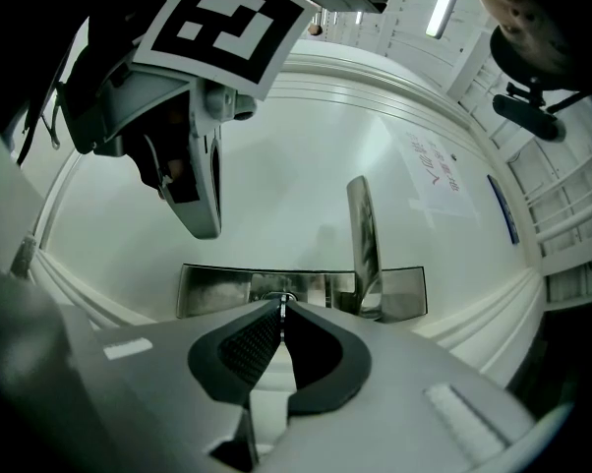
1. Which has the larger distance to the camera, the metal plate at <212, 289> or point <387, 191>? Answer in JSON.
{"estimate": "point <387, 191>"}
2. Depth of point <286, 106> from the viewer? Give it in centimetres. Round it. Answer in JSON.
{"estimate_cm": 29}
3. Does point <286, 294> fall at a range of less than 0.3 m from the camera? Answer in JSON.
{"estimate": true}
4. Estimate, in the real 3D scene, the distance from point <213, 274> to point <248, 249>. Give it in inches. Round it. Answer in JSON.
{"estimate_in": 2}
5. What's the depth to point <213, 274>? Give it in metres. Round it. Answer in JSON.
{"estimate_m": 0.16}
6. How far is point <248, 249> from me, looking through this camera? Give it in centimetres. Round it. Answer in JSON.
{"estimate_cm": 18}
